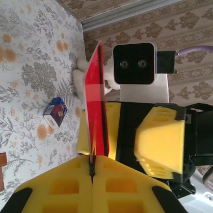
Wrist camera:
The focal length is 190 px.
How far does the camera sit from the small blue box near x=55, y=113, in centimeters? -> Approx. 51.3cm
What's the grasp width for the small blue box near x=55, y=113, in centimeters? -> Approx. 5.9cm
